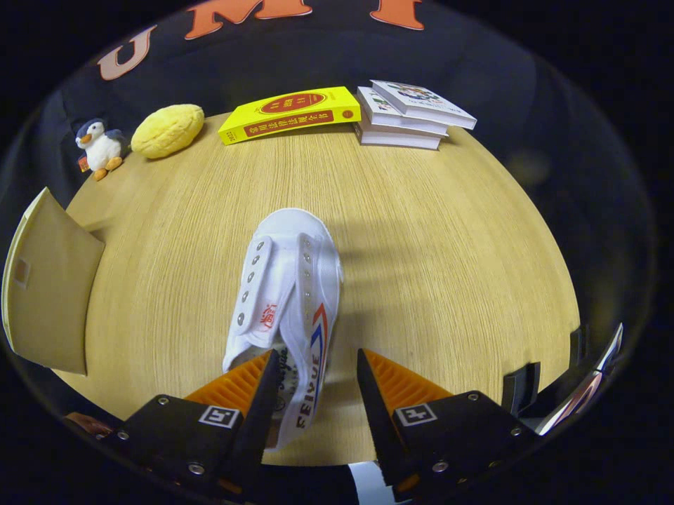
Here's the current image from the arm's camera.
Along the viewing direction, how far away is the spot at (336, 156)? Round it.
13 in

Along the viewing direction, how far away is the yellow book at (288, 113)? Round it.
12 in

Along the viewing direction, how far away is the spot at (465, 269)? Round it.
9 in

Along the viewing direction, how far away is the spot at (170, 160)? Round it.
13 in

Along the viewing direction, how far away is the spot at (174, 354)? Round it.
7 in

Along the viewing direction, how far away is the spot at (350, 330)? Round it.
8 in

